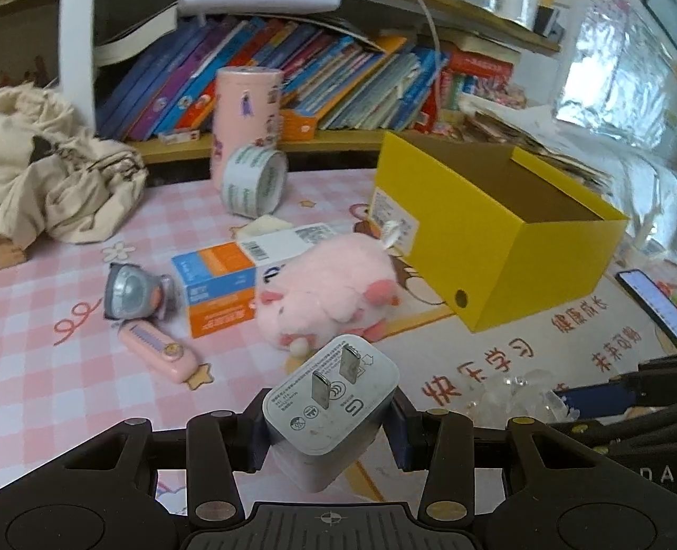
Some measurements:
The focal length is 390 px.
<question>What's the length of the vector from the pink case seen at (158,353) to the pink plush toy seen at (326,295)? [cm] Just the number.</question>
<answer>12.7</answer>
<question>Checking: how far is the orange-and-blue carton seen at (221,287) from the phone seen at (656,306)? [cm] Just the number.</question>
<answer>58.3</answer>
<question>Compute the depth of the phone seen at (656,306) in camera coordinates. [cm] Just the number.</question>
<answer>44.4</answer>
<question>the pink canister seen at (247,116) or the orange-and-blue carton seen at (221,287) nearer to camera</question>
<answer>orange-and-blue carton</answer>
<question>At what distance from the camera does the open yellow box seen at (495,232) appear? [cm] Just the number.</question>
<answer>30.8</answer>
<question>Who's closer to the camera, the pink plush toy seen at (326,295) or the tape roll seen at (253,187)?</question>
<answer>pink plush toy</answer>
